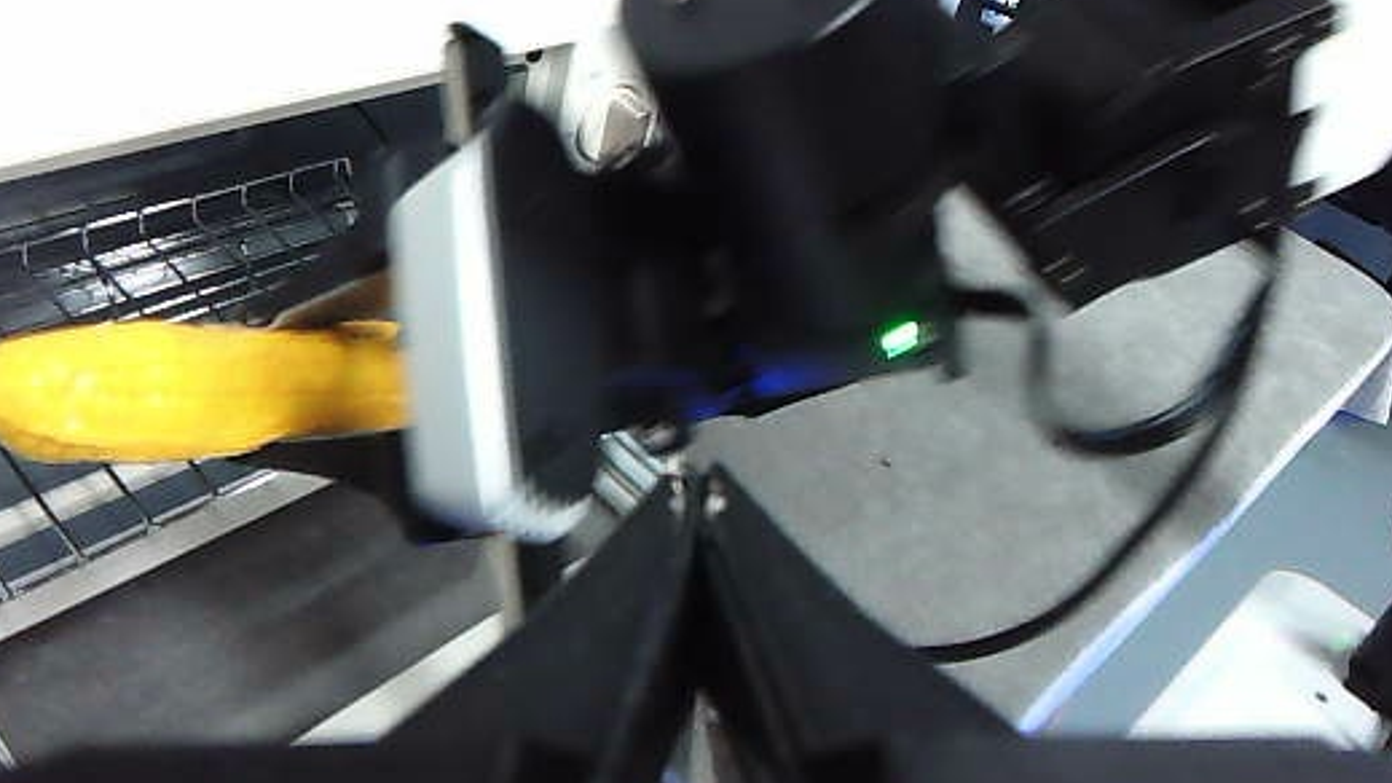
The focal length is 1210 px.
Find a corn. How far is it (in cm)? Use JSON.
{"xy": [151, 387], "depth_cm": 20.1}
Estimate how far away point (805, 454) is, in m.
0.616
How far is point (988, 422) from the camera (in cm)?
67.1
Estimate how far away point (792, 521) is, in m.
0.576
